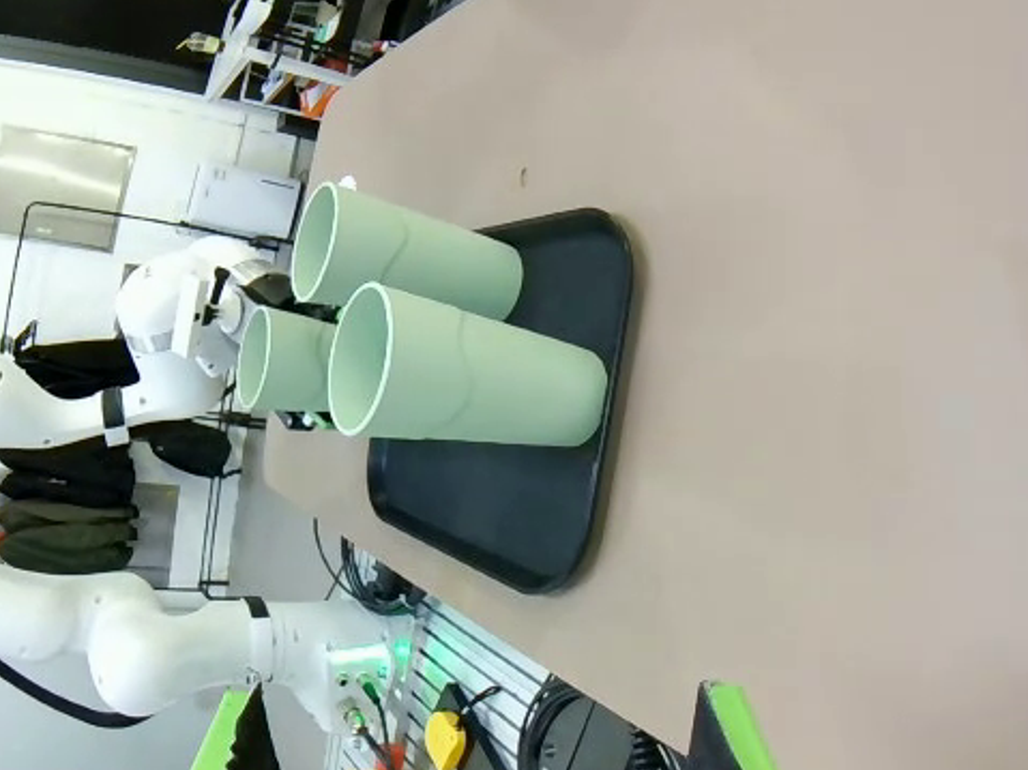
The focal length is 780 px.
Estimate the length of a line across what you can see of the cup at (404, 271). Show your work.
True span ≈ 17.2 cm
Endpoints: (296, 235), (512, 307)
Span in pixels = sqrt((512 - 296)^2 + (307 - 235)^2) = 228 px
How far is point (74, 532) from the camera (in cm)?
364.2
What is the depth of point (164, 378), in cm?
79.5
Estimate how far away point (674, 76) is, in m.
0.445
